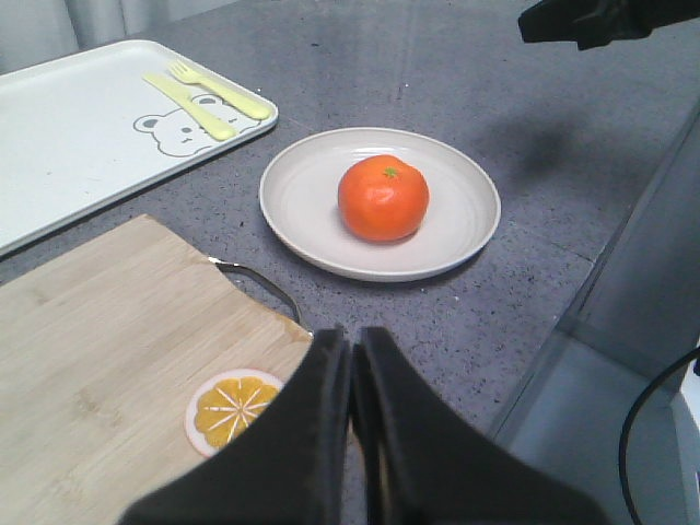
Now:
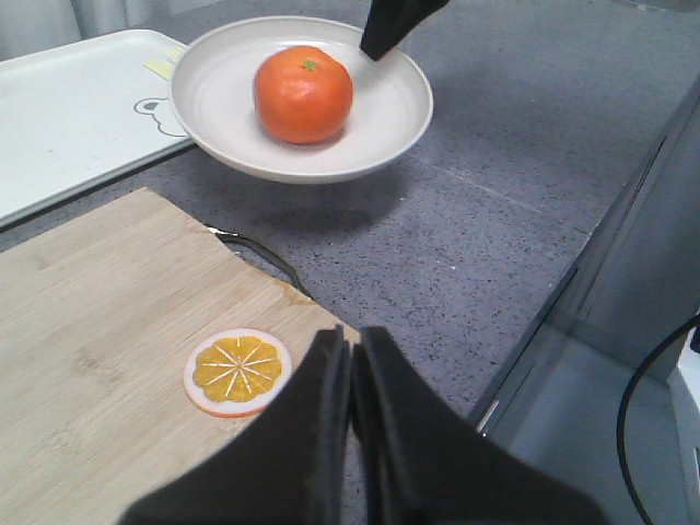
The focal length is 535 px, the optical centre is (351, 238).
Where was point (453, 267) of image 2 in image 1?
[456, 297]
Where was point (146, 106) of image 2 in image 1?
[145, 124]
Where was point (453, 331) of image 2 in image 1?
[456, 367]
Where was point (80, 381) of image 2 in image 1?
[81, 426]
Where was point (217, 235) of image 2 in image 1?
[217, 265]
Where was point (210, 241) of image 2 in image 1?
[211, 272]
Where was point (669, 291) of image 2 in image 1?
[671, 295]
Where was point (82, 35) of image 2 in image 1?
[80, 46]
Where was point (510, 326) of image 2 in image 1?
[513, 361]
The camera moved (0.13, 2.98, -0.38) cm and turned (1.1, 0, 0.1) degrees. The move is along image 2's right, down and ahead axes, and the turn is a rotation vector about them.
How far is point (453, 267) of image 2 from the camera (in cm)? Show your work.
Same point in image 1: (456, 297)
Lens distortion: small
Without the rotation = (456, 297) rotated by (-1.1, 0, -0.1) degrees = (456, 307)
Disparity in y = 307 - 267 = 40 px
Pixels from centre = 307 - 238 = 69 px
Depth = (focal length · move down - pixels from centre · move ahead) / disparity = (535 · 2.98 - 69 · (-0.38)) / 40 = (1594.3 - (-26.22)) / 40 = 1620.52 / 40 = 40.5 cm
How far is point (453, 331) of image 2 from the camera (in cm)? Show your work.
Same point in image 1: (456, 367)
Lens distortion: small
Without the rotation = (456, 367) rotated by (-1.1, 0, -0.1) degrees = (457, 378)
Disparity in y = 378 - 331 = 47 px
Pixels from centre = 378 - 238 = 140 px
Depth = (focal length · move down - pixels from centre · move ahead) / disparity = (535 · 2.98 - 140 · (-0.38)) / 47 = (1594.3 - (-53.2)) / 47 = 1647.5 / 47 = 35.1 cm
